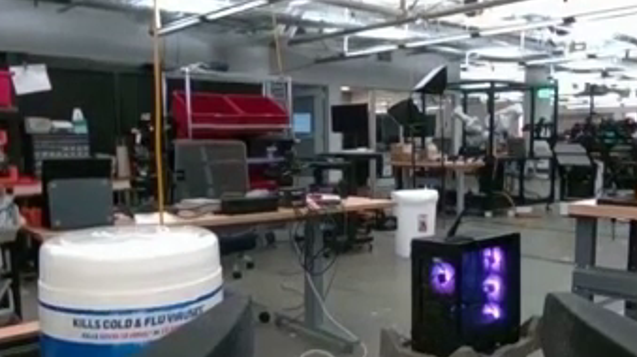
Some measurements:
the surface at (55, 173) distance from viewpoint	2.18 m
direct distance the surface at (538, 47)–the surface at (145, 106)	3.42 m
camera-to-surface at (472, 47) distance	5.49 m
camera depth of the surface at (17, 241)	2.40 m
the surface at (472, 47) ↔ the surface at (579, 27) distance	0.91 m
